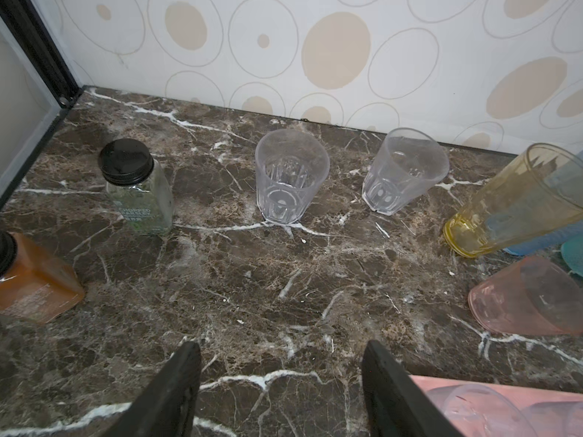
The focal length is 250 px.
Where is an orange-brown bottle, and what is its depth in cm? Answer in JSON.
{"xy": [6, 277], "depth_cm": 17.9}
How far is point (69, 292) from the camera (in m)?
0.23
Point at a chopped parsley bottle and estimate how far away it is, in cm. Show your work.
Position in the image: (139, 191)
Opposite edges: (109, 143), (168, 231)
Size in pixels = sqrt((168 - 109)**2 + (231 - 143)**2) = 106 px
True size ~ 10.6 cm
Depth = focal length * true size / size in pixels = 250 * 10.6 / 106 = 25.0 cm
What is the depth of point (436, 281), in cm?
33.0
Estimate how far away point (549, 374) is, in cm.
29.4
